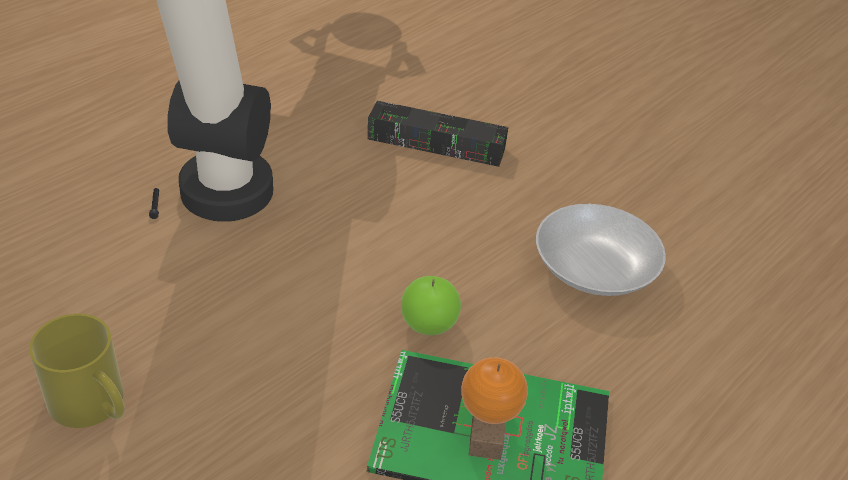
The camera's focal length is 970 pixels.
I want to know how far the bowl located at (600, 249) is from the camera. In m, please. 1.29m
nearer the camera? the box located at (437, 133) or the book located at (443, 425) The book
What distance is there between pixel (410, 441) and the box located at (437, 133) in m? 0.52m
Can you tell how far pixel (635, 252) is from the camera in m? 1.28m
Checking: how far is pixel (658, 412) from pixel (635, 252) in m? 0.26m
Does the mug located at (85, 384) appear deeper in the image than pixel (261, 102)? Nope
